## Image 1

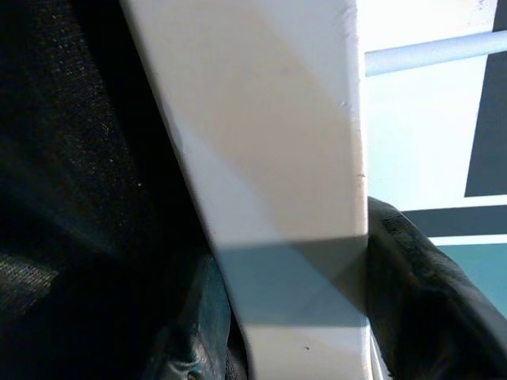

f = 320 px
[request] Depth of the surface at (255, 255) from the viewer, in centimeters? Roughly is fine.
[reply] 7
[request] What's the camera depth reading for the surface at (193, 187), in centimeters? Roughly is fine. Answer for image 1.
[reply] 7
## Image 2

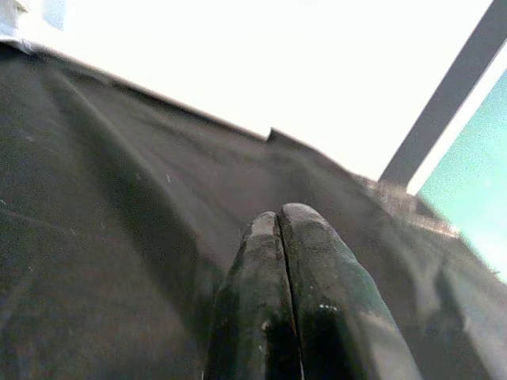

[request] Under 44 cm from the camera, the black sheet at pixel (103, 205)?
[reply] yes
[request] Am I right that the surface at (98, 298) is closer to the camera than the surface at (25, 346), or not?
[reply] no
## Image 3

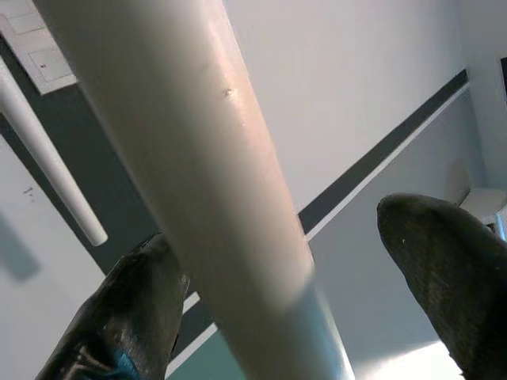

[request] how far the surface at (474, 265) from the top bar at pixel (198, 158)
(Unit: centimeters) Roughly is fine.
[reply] 6
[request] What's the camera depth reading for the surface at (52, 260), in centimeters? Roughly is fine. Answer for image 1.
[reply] 7
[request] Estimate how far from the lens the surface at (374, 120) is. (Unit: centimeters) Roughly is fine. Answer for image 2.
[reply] 66
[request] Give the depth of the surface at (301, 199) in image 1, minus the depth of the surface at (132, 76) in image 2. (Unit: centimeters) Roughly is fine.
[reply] -43
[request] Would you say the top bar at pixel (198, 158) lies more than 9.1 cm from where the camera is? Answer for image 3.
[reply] no
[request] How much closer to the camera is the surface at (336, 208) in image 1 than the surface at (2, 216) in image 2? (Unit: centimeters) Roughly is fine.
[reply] 10
